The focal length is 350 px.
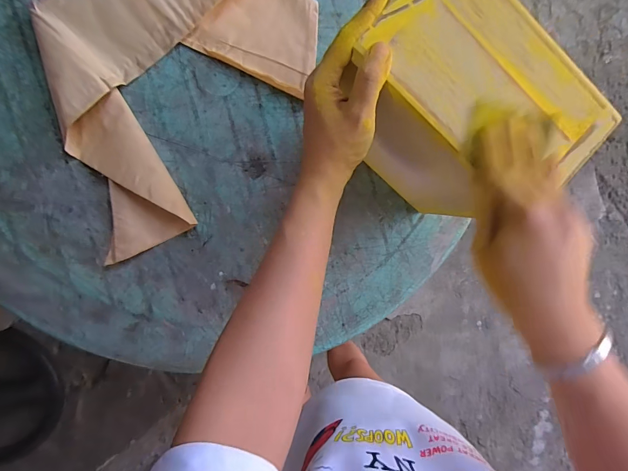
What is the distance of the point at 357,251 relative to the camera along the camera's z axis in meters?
0.55

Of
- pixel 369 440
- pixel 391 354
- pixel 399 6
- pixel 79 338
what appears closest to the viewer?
pixel 399 6

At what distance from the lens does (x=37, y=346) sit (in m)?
1.09

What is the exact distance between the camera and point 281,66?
0.51 m

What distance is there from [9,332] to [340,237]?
1084mm

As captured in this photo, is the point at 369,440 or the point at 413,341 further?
the point at 413,341

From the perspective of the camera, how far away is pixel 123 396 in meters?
1.23

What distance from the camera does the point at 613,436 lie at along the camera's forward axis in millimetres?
240

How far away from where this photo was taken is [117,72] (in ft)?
1.57

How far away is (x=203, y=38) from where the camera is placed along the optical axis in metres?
0.49

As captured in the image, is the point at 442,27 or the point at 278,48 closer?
the point at 442,27

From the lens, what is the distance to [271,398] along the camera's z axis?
0.24 m

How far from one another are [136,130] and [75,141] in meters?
0.08

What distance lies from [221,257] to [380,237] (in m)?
0.25

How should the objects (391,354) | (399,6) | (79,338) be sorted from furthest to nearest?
(391,354) > (79,338) > (399,6)

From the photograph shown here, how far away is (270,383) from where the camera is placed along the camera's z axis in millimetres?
245

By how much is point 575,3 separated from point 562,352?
5.020 ft

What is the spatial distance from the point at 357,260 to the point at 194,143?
0.983ft

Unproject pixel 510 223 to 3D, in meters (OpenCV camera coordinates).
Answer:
(0.145, -0.008, 0.253)

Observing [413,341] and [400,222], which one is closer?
[400,222]

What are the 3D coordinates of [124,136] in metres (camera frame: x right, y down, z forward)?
(-0.253, -0.132, 0.472)

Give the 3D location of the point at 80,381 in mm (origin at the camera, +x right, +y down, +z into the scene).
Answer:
(-776, 486, 1169)

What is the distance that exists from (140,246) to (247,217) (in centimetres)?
15.6
